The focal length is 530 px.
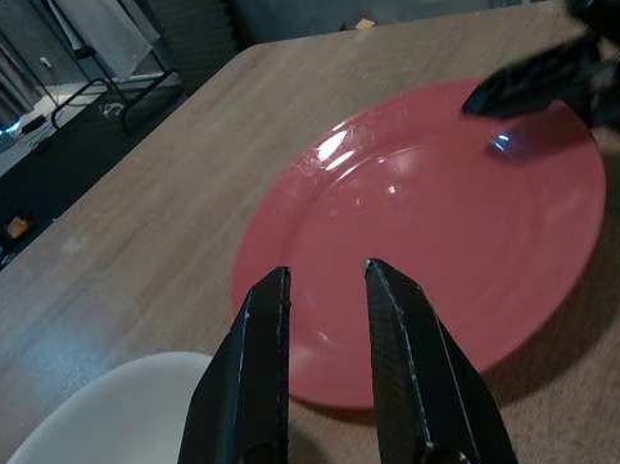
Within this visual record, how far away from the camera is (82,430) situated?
0.241m

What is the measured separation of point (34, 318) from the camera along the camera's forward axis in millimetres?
421

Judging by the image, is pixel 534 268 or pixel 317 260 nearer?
pixel 534 268

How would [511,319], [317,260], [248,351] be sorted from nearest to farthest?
1. [248,351]
2. [511,319]
3. [317,260]

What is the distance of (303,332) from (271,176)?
17.0 centimetres

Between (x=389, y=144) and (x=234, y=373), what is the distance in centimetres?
28.6

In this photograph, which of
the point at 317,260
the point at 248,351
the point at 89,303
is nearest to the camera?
the point at 248,351

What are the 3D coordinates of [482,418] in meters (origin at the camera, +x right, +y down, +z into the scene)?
(0.022, 0.024, 0.071)

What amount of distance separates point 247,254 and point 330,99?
202 mm

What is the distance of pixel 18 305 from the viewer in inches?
17.67

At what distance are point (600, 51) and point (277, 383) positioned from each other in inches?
8.98

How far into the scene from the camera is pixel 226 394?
0.235ft

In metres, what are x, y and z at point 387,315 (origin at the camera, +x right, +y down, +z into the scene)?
(0.013, 0.014, 0.089)

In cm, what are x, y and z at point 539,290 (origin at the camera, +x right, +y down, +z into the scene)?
(9.3, 2.3, 21.9)

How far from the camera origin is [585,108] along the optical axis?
9.69 inches

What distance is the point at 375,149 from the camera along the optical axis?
0.346 m

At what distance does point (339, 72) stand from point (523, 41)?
17.1 centimetres

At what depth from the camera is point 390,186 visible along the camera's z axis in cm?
32.1

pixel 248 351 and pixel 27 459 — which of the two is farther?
pixel 27 459

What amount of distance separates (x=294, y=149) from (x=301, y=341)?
20.3 centimetres

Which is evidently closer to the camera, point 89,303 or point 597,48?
point 597,48

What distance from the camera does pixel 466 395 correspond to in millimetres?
73

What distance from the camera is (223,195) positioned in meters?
0.424
